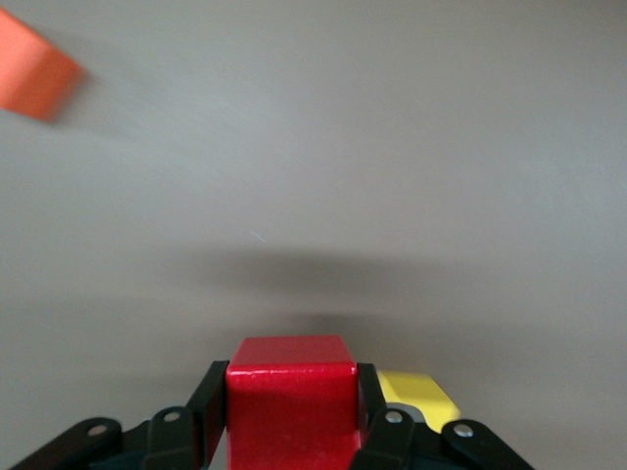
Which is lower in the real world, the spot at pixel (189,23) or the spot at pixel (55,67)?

spot at pixel (189,23)

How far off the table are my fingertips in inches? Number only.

6.1

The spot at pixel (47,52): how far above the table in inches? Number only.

1.6

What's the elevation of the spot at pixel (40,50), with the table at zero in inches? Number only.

1.8

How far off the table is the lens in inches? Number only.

12.2

